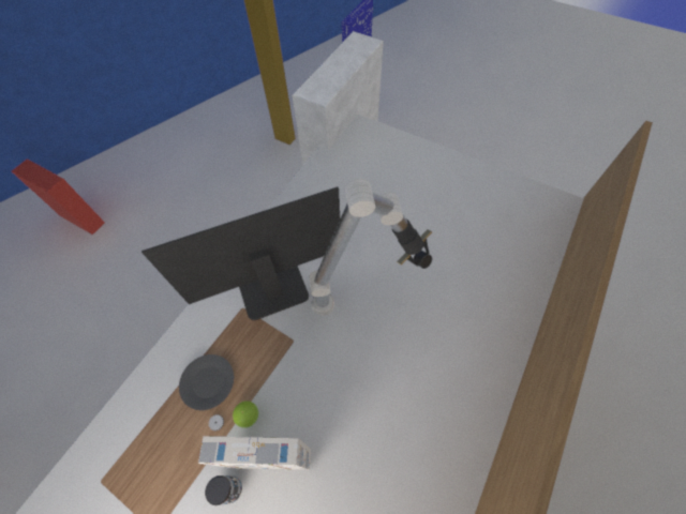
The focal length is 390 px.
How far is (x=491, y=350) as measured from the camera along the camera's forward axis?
49.97 inches

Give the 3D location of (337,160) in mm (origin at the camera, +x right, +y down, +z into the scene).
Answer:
(-25, -418, 1697)

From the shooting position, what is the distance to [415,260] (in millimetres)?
1166

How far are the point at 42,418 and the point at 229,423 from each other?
1433mm

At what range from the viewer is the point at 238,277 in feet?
4.024

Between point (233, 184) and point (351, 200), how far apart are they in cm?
203.0

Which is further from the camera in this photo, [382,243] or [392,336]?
[382,243]

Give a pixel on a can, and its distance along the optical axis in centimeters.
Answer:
(223, 489), 98.5 centimeters

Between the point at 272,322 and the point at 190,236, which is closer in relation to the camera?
the point at 190,236

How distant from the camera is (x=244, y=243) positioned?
3.592ft

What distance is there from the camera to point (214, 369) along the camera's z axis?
125.2cm

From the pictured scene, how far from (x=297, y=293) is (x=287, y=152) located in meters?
1.722

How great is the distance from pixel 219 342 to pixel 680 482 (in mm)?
2109

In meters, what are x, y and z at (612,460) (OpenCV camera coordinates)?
(1.243, 0.941, 1.816)

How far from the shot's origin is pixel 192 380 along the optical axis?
4.053ft

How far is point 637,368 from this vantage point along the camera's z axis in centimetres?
202.1

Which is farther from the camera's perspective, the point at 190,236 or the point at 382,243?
the point at 382,243

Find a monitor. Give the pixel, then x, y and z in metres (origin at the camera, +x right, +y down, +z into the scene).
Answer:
(254,243), at (-0.250, -0.038, 1.112)

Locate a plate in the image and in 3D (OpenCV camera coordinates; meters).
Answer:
(206,382), at (-0.427, 0.394, 1.232)

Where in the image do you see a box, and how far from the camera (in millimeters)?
(255, 453), 857 millimeters

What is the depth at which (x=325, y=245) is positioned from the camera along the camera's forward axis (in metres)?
1.269
